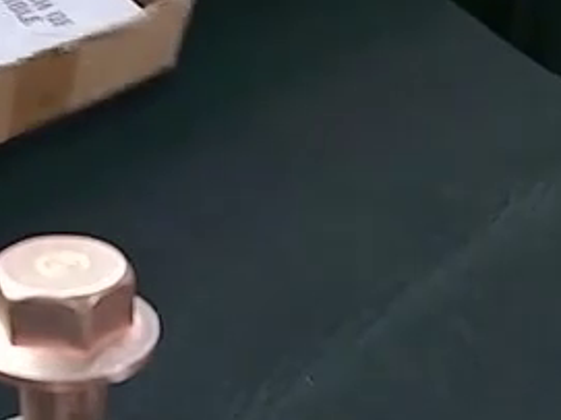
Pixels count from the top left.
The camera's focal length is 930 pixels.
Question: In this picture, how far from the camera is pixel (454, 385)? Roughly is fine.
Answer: 499 mm

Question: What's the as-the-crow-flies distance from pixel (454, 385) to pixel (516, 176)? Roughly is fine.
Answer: 224 mm

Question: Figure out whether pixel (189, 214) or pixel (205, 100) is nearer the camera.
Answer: pixel (189, 214)

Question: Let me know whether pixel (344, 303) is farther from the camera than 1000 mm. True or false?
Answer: false

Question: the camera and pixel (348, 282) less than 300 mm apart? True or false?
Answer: false

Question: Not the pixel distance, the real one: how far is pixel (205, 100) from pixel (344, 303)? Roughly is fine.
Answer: 217 mm

